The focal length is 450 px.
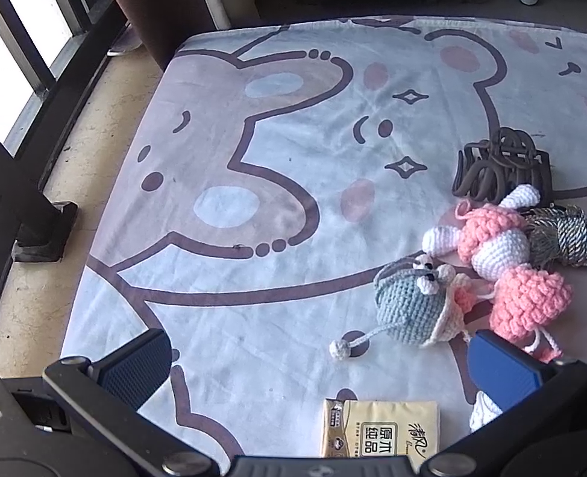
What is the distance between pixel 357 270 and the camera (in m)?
0.35

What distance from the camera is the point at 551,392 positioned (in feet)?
0.25

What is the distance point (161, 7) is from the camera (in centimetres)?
50.6

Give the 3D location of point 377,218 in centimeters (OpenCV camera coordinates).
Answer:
(7.0, -1.6, 37.0)

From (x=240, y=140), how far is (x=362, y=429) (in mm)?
303

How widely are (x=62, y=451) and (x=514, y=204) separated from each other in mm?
325

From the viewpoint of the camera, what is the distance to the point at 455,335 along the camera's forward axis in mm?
287

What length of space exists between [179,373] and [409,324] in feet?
0.58

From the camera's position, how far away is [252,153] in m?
0.43

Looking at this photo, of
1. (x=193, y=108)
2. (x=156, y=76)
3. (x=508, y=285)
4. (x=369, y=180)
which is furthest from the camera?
(x=156, y=76)

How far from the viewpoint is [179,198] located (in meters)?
0.42

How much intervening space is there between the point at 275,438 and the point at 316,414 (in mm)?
33

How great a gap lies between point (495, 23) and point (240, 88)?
330 millimetres

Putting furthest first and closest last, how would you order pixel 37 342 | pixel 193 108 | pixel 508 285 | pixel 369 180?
pixel 193 108
pixel 37 342
pixel 369 180
pixel 508 285

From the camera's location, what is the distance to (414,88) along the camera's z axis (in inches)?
17.74

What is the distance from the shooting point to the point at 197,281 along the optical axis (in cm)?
37.1

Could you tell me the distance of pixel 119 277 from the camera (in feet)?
1.28

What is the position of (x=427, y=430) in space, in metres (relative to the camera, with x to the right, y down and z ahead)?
(0.082, 0.120, 0.253)

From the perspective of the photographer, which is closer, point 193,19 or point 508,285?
point 508,285

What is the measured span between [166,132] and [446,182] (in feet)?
1.00

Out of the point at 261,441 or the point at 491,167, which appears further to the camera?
the point at 491,167

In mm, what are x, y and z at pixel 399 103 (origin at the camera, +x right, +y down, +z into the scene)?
(109, -139, 439)

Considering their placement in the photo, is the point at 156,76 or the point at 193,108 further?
the point at 156,76
